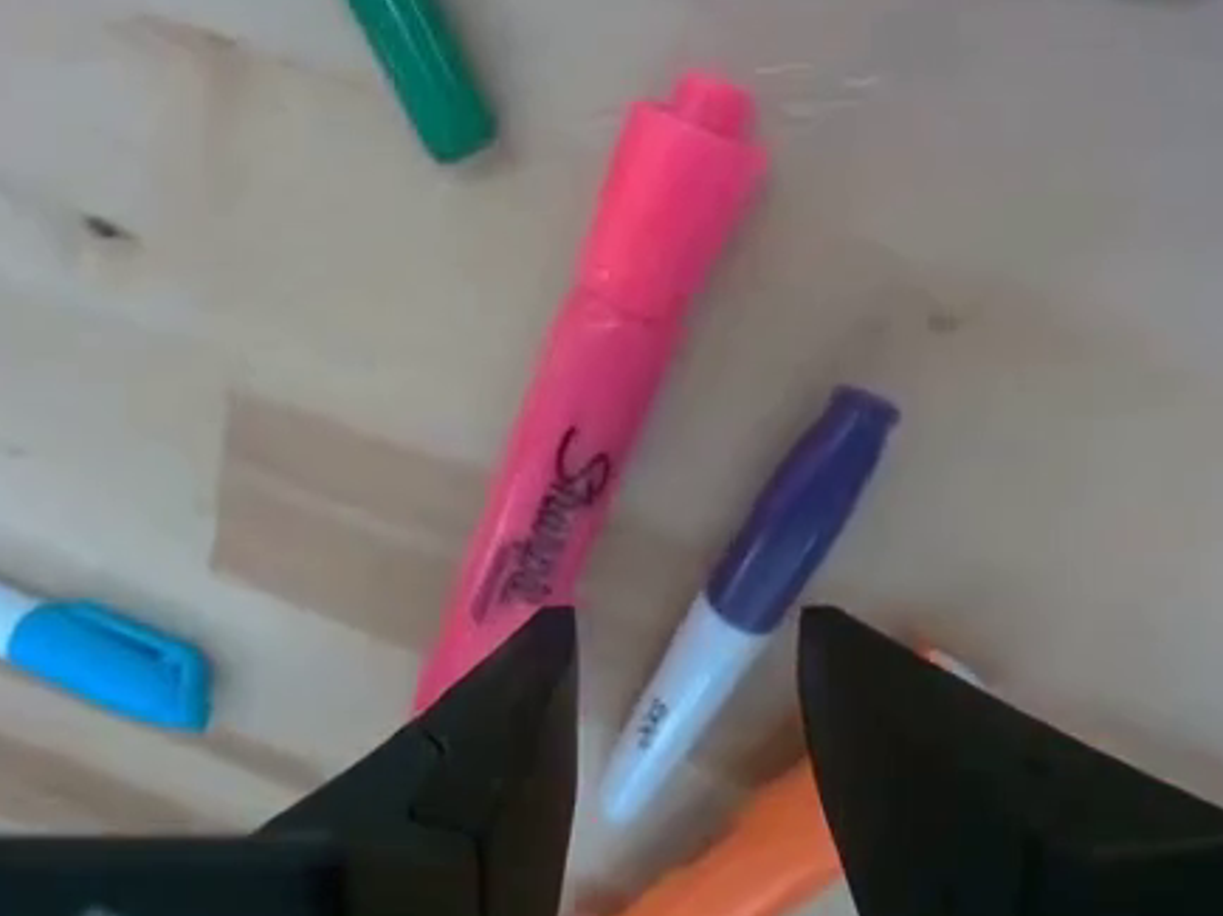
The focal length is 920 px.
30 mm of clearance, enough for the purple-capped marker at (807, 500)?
yep
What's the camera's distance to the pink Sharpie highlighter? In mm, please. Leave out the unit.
106
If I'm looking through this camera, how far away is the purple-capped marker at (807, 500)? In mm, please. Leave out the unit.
121
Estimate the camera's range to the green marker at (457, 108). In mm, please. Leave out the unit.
116
